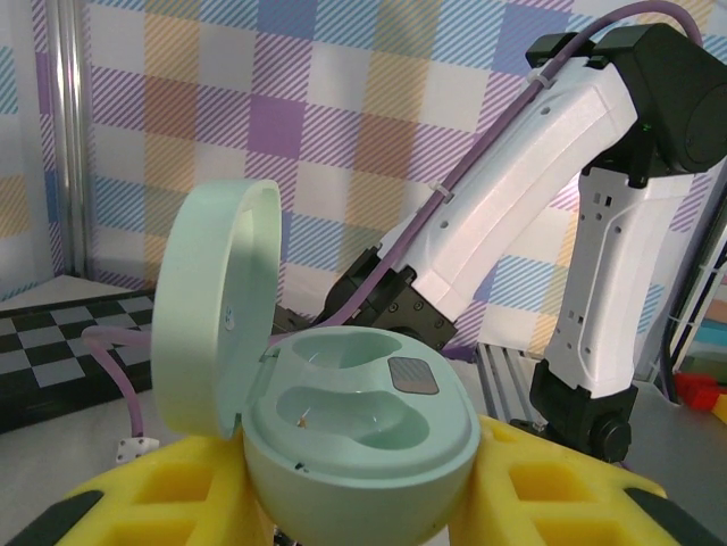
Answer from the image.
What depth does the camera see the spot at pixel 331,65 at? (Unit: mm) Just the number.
667
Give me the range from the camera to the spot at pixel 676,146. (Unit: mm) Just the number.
278
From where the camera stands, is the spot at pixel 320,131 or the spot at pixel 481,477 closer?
spot at pixel 481,477
